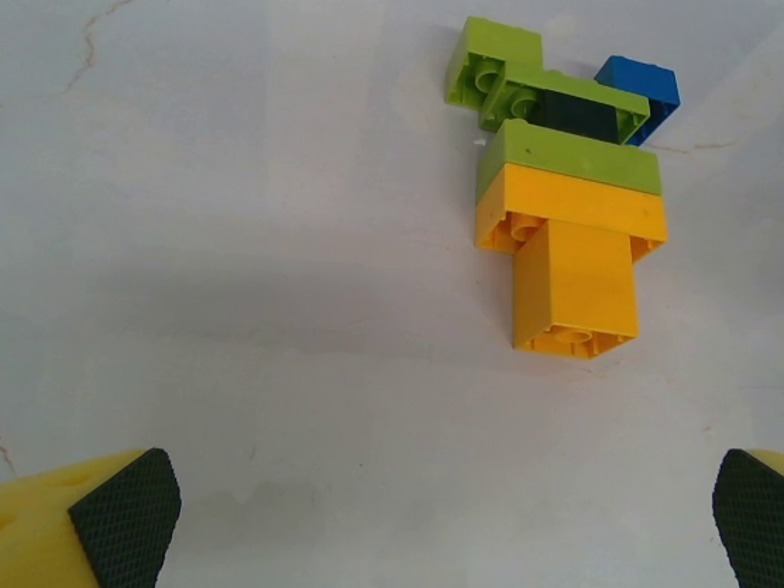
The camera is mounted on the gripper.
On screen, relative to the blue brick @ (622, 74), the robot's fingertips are lower.
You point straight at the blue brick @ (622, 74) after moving 2.9 inches right and 1.8 inches up.
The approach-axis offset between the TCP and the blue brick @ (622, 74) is 6.8 inches.
